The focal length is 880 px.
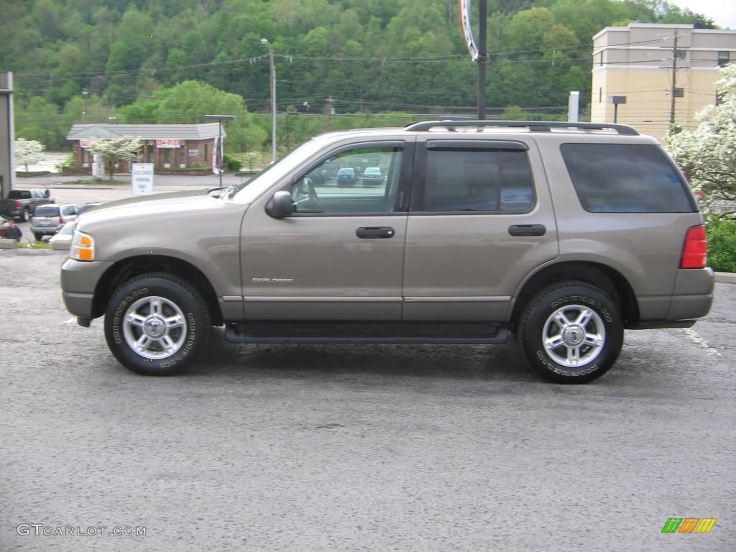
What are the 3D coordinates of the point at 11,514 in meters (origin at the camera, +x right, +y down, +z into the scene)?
(-1.71, 1.14, 4.24)

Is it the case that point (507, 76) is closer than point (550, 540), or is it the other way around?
point (550, 540)

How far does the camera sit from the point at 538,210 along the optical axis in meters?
6.64

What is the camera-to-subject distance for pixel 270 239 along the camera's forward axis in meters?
6.54

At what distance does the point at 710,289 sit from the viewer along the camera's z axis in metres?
6.76

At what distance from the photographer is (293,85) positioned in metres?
60.0

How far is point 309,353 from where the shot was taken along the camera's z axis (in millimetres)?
7605

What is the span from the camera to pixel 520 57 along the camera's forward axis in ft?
157

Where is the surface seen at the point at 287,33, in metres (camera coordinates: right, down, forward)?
(-5.59, -16.77, 61.09)

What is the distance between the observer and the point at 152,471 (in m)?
4.82

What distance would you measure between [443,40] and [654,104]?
30483mm

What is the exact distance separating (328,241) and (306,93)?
5414 cm

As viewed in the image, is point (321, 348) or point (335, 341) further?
point (321, 348)

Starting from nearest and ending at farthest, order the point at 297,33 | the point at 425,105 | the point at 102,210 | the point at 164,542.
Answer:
the point at 164,542 → the point at 102,210 → the point at 425,105 → the point at 297,33

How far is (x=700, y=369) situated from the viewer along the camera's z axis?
7320mm

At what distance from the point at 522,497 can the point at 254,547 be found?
4.78ft

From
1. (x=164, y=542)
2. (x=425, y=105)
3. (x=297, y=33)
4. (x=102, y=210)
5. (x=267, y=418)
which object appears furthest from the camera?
(x=297, y=33)

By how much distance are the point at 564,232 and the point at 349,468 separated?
2690 millimetres

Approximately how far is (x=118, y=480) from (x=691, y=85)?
75.5 metres

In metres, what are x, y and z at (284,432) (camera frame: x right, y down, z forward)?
(-0.52, 0.98, 5.52)

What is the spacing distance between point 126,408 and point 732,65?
16.8 metres

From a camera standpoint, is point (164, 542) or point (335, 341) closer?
point (164, 542)

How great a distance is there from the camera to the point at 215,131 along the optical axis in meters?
78.0
